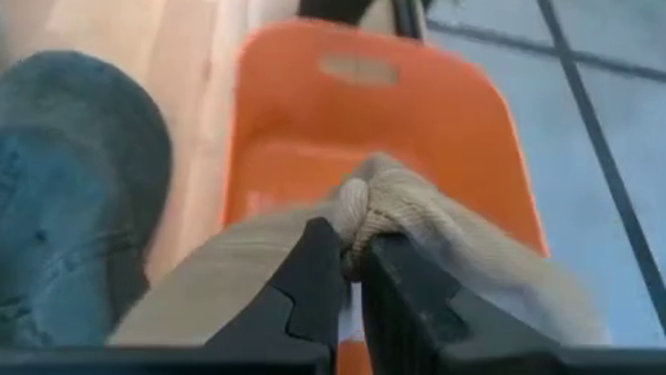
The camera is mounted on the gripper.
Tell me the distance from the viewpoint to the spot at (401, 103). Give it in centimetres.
38.6cm

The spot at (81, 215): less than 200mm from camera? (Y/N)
N

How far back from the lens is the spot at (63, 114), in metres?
0.320m

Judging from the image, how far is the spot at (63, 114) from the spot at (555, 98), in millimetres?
2067mm

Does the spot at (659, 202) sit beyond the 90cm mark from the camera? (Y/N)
Y

